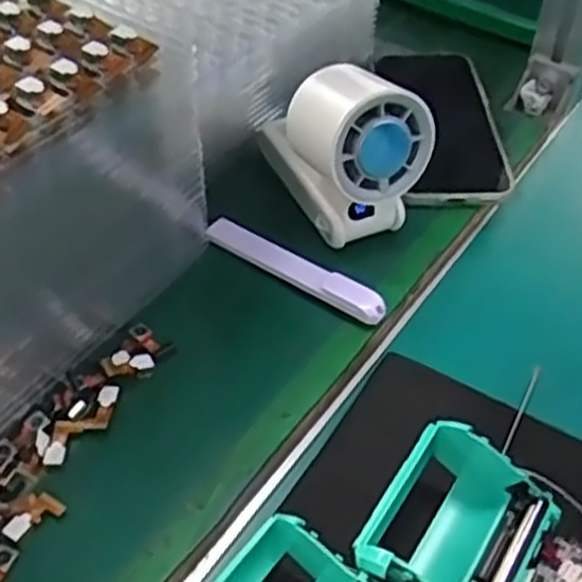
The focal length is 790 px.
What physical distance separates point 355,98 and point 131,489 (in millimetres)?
221

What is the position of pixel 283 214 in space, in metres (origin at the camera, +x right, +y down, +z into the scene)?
(-0.005, -0.046, 0.477)

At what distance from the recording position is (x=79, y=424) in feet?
1.193

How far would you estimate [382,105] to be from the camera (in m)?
0.390

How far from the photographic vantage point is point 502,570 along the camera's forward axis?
31.0 centimetres

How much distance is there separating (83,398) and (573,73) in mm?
400

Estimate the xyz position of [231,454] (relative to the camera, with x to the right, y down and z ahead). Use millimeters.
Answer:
(-27, 73, 361)

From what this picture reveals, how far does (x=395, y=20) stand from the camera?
2.108ft

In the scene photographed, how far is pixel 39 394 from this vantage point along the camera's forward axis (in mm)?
370

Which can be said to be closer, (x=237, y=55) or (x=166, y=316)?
(x=166, y=316)

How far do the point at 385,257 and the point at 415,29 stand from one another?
0.279 meters

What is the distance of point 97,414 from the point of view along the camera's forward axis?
36.7cm

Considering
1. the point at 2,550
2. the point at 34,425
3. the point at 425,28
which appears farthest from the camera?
the point at 425,28

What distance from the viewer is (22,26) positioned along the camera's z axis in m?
0.353

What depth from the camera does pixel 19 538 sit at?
1.074 ft

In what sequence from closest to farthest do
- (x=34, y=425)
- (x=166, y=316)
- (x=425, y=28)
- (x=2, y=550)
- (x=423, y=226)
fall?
(x=2, y=550)
(x=34, y=425)
(x=166, y=316)
(x=423, y=226)
(x=425, y=28)

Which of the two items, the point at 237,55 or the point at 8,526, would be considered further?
the point at 237,55

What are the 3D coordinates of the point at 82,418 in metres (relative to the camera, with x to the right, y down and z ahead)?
(-0.094, 0.057, 0.365)

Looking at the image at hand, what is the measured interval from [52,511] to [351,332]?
0.536ft

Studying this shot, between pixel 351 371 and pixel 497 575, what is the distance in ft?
0.403

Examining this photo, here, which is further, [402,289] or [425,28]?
[425,28]

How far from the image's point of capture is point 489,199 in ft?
1.548

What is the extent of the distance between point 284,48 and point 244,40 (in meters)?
0.034
